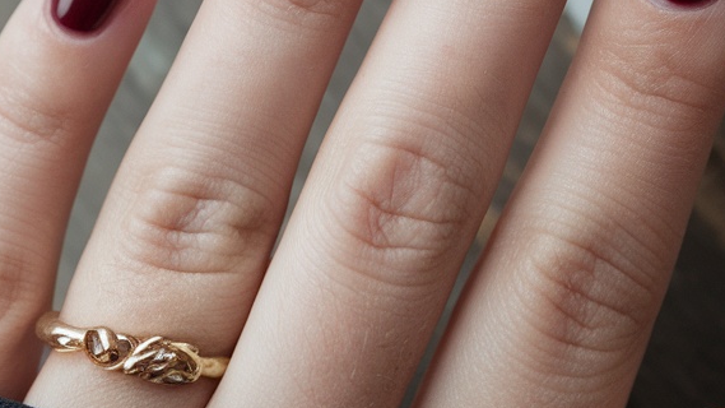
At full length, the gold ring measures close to two centimetres.
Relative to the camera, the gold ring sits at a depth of eighteen centimetres.
